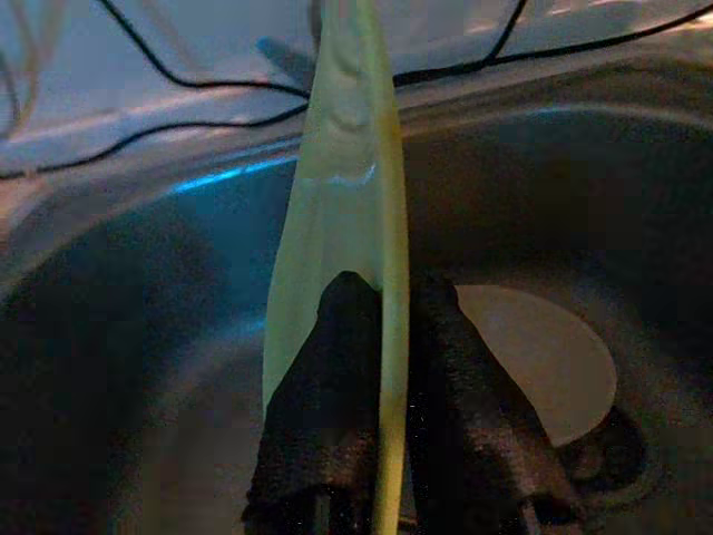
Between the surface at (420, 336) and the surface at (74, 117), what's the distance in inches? Approximately 18.0 inches
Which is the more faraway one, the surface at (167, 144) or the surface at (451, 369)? The surface at (167, 144)
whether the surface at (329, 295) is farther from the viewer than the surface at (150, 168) No
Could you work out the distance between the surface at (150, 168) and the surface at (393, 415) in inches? Approximately 15.1 inches
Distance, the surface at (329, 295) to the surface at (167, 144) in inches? Approximately 15.4 inches
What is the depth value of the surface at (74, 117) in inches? Approximately 16.2 inches
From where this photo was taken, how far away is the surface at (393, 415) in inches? Approximately 2.5 inches
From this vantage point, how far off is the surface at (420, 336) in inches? Approximately 2.8 inches
